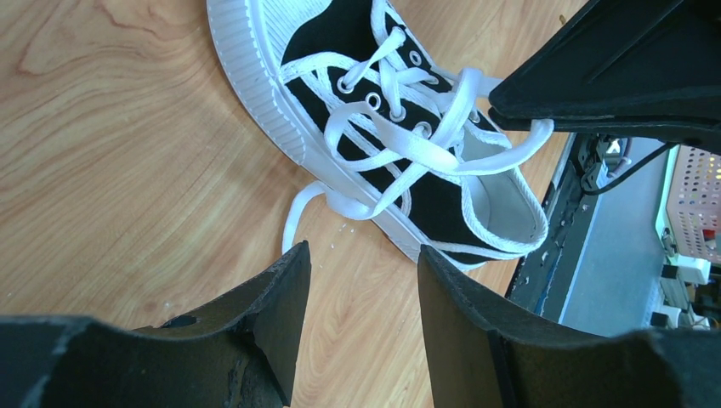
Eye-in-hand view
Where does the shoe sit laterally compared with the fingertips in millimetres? 8 millimetres to the right.
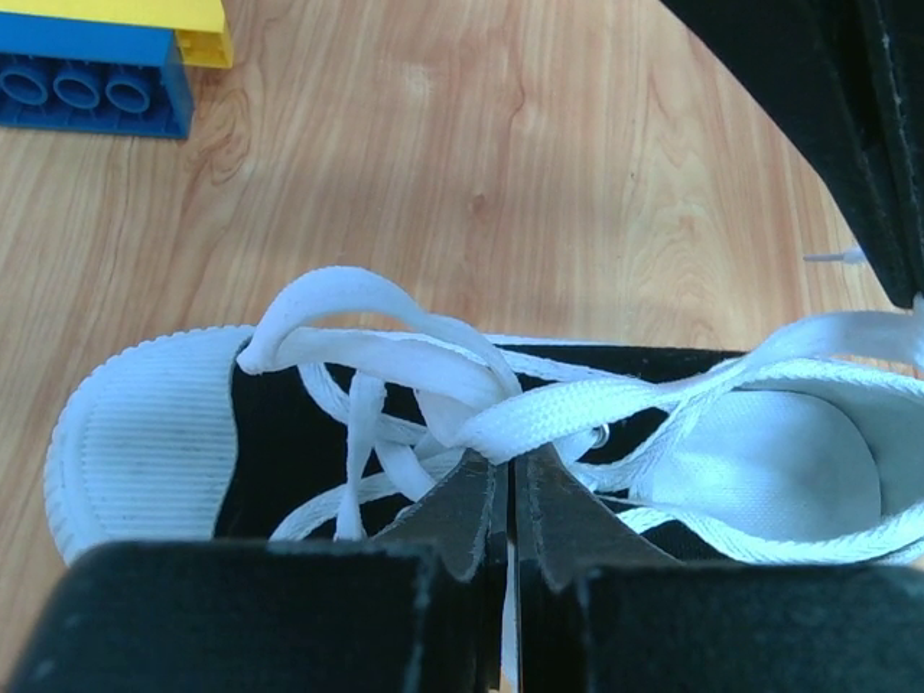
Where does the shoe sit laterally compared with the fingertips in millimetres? 76 millimetres to the right.
